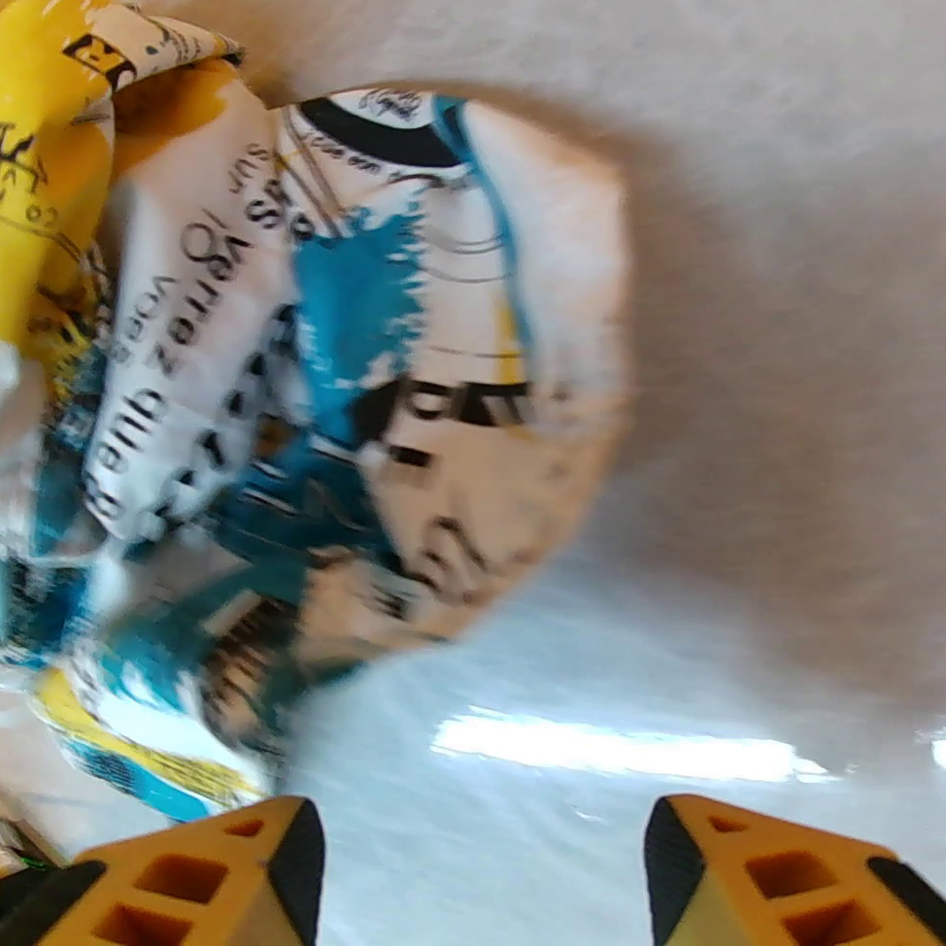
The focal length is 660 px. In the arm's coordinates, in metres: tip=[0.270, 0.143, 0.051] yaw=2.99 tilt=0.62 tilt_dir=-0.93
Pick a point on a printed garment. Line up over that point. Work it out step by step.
Printed garment: at (249, 391)
Spot straight below the gripper: (580, 696)
Gap right in the picture ≈ -0.068 m
Gap up in the picture ≈ 0.066 m
Picture right, in the arm's axes = (cos(yaw), sin(yaw)) = (cos(2.99), sin(2.99)) = (-0.989, 0.151)
Picture up, in the arm's axes = (-sin(yaw), cos(yaw)) = (-0.151, -0.989)
Move = gap right * picture right + gap up * picture up = -0.068 * (-0.989, 0.151) + 0.066 * (-0.151, -0.989) = (0.057, -0.076) m
Target = tip + move = (0.270, 0.143) + (0.057, -0.076) = (0.327, 0.067) m
Length of the move = sqrt(0.057^2 + (-0.076)^2) = 0.095 m
Lined up to begin with (within 0.02 m)? 0.095 >= 0.02, so no
